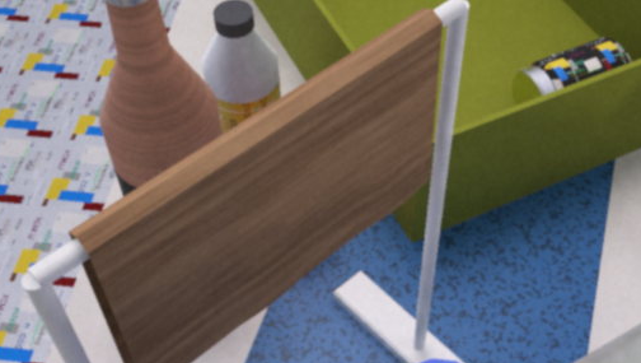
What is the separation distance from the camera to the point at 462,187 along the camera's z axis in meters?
0.701

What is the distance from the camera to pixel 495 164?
0.698 metres

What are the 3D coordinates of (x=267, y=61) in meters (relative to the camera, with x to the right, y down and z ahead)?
(-0.041, -0.094, 0.691)

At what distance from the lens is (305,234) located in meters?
0.414

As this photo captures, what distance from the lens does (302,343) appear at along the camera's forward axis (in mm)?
672

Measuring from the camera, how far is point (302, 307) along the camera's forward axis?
2.271 ft

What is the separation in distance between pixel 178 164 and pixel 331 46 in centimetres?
42.3

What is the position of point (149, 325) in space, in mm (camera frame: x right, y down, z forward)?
(-71, 60, 367)

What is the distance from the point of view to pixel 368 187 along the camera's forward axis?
0.429 metres

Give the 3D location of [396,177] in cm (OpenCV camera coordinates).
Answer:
(3.8, -0.2, 44.1)

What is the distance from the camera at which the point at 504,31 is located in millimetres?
889

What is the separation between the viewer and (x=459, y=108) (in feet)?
2.692

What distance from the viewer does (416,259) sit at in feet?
2.355
